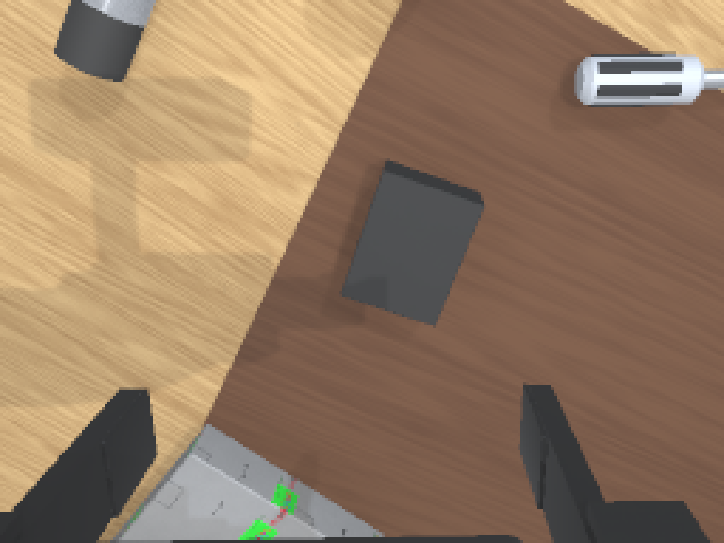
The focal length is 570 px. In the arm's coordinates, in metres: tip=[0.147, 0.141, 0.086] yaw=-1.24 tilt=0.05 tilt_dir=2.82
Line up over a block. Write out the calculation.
Block: pixel (411, 244)
Spot straight below the gripper: (377, 247)
Gap right in the image: about 0.014 m
Gap up in the image: about 0.001 m
Image right, in the arm's axes = (cos(yaw), sin(yaw)) = (cos(-1.24), sin(-1.24)) = (0.325, -0.946)
Image up, in the arm's axes = (-sin(yaw), cos(yaw)) = (0.946, 0.325)
Move = gap right * image right + gap up * image up = 0.014 * (0.325, -0.946) + 0.001 * (0.946, 0.325) = (0.005, -0.013) m
New position = tip + move = (0.147, 0.141) + (0.005, -0.013) = (0.152, 0.128) m
Length of the move = sqrt(0.005^2 + (-0.013)^2) = 0.014 m
Lined up already (within 0.02 m)? 0.014 < 0.02, so yes
